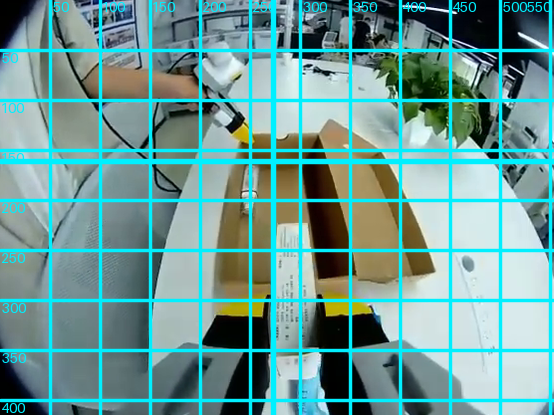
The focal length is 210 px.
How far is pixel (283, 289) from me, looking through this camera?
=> 12.0 centimeters
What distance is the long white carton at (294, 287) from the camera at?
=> 11.9 centimeters
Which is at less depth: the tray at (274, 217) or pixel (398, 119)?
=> The tray at (274, 217)
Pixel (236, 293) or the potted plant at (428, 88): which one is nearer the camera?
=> Pixel (236, 293)
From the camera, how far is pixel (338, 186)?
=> 30.8 centimeters
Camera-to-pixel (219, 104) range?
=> 32.5 centimeters
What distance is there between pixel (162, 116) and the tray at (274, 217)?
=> 255.9 centimeters
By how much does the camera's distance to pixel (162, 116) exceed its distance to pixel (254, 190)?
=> 178.8 centimeters
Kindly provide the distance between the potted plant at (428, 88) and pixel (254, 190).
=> 53.2 centimeters
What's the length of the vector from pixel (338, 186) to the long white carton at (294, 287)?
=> 22.1 centimeters
